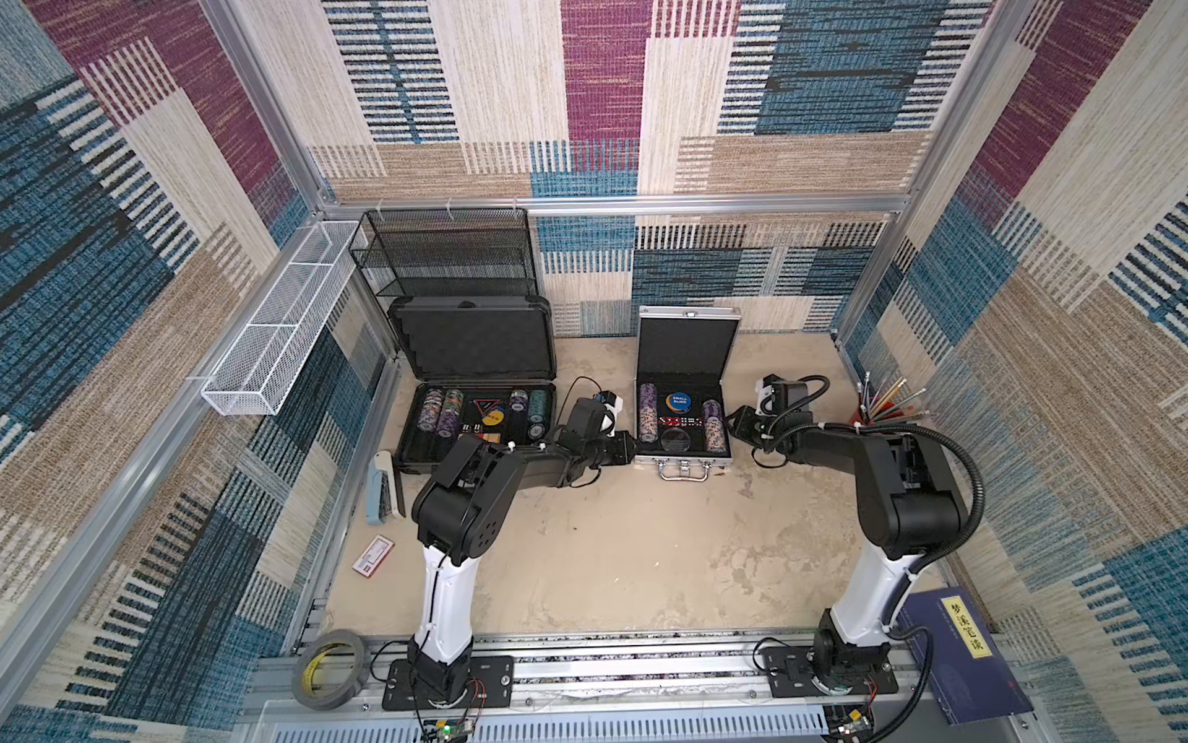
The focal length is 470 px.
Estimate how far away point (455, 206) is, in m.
0.94
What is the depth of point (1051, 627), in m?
0.70
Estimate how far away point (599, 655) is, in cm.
78.8
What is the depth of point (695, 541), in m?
0.90
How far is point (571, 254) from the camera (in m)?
1.08
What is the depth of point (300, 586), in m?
0.89
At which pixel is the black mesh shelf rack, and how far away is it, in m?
(420, 252), 1.055 m
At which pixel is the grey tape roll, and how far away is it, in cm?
(354, 640), 77.1 cm
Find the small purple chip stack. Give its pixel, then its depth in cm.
(518, 401), 105.8 cm
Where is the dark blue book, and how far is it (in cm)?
(974, 677), 74.1 cm
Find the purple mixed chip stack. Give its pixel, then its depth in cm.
(447, 421), 102.1 cm
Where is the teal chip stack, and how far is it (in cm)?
(539, 399), 105.9 cm
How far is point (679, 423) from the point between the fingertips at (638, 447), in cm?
11.6
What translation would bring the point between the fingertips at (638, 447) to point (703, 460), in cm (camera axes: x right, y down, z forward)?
13.1, 2.4, -2.2
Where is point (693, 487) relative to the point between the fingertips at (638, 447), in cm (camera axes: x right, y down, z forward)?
11.0, 7.8, -2.6
